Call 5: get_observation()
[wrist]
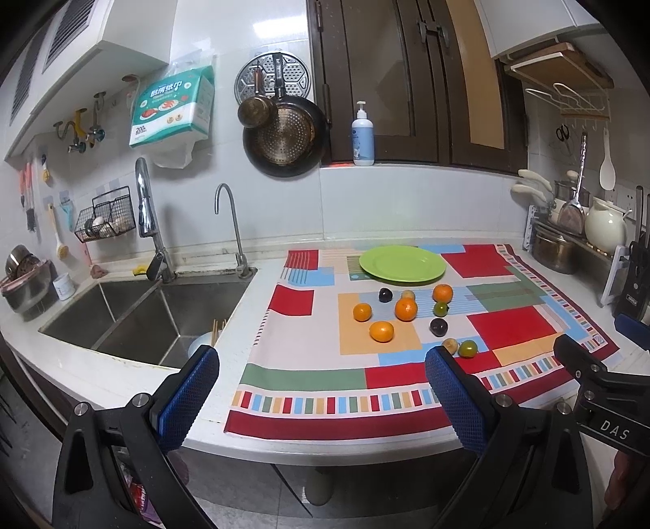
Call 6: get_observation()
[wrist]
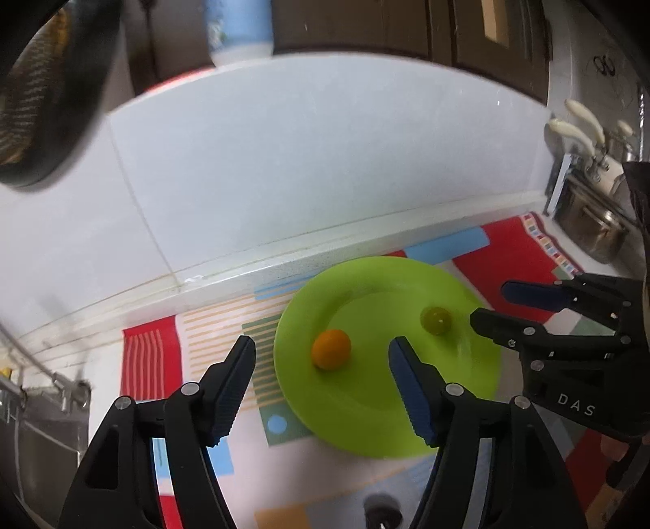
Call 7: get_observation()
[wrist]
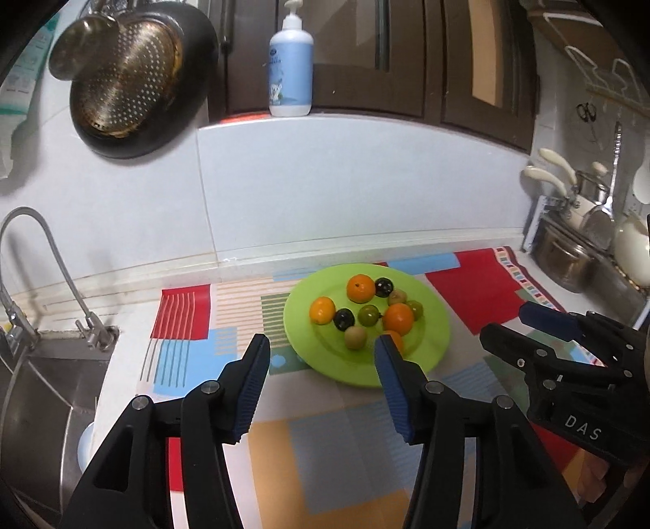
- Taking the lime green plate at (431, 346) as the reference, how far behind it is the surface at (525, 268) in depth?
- 16 centimetres
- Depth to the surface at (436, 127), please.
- 36 centimetres
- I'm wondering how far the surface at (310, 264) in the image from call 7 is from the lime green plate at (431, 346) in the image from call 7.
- 22 centimetres
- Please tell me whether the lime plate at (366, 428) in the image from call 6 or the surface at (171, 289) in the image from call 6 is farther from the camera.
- the surface at (171, 289) in the image from call 6
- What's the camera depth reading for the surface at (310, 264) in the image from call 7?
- 39 centimetres
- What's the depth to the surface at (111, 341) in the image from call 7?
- 27 centimetres
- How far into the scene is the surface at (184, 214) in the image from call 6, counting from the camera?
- 21 centimetres
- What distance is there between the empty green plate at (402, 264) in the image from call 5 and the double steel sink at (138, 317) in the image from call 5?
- 74 centimetres
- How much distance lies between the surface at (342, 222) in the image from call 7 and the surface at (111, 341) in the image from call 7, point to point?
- 42 centimetres
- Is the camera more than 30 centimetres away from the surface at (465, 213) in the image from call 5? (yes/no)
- yes
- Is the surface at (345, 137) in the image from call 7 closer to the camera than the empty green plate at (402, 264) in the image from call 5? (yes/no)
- yes
